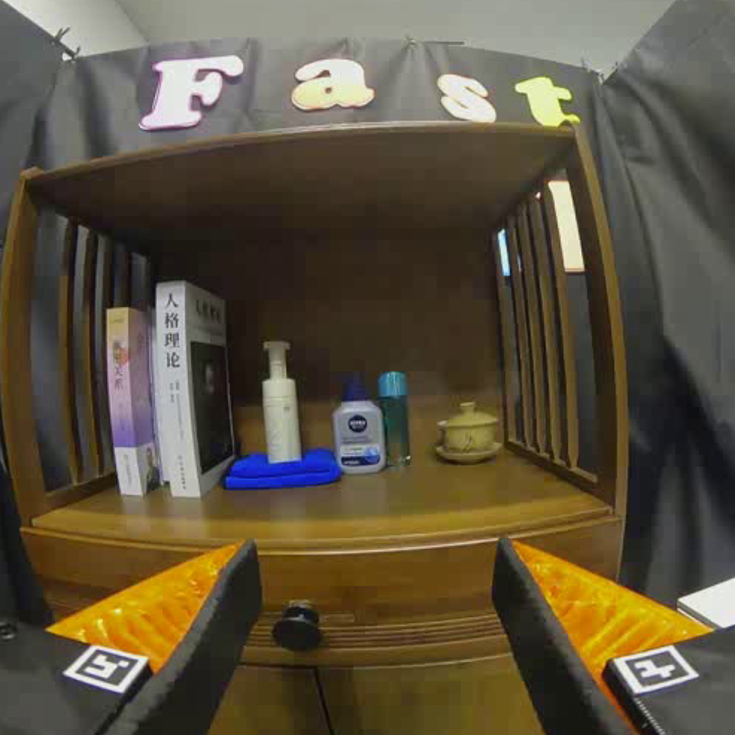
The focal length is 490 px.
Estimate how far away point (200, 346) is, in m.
0.544
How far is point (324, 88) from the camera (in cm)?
122.8
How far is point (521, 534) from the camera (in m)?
0.359
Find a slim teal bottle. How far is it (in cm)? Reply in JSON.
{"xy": [394, 392], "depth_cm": 60.7}
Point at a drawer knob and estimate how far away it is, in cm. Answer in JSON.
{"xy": [294, 631], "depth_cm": 30.6}
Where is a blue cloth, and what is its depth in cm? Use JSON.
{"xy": [313, 471], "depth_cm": 54.0}
